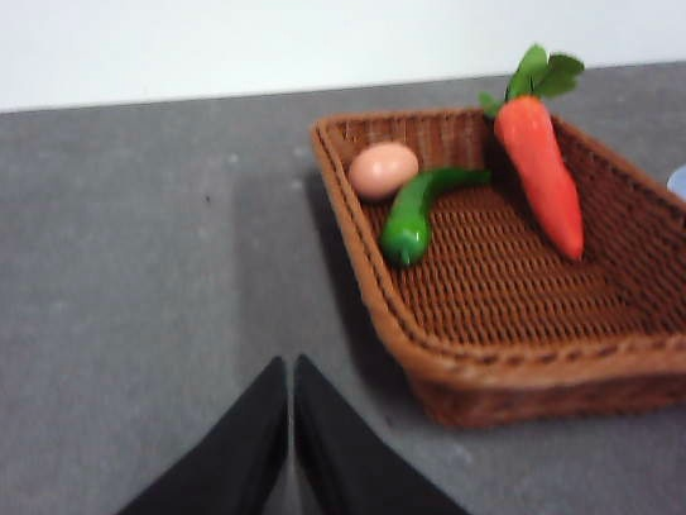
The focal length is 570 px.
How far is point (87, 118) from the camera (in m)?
0.664
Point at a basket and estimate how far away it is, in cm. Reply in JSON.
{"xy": [504, 330], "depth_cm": 31.4}
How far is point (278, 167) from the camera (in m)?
0.532
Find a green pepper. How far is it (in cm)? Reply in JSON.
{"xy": [406, 232], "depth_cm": 34.9}
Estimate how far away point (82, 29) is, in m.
0.649
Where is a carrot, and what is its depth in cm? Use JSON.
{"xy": [524, 130], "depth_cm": 41.7}
